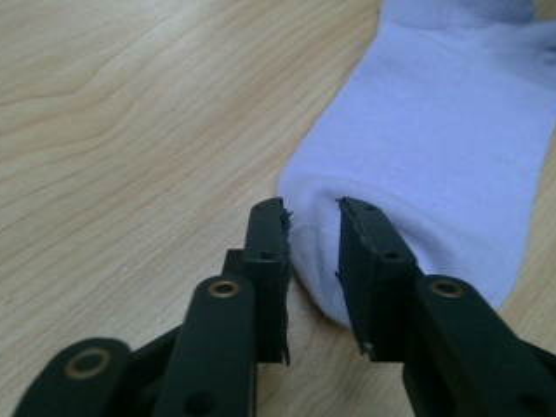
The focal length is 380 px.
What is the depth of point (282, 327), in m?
0.078
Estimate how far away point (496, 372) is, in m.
0.051
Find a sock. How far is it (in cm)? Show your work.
Pixel: (424, 143)
Edges: (324, 115), (534, 194)
Apparent size = √((534 - 324)² + (194 - 115)²) = 224 px
True size ≈ 8.3 cm
Depth = focal length × true size / apparent size = 380 × 8.3 / 224 = 14.1 cm
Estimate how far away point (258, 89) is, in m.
0.153
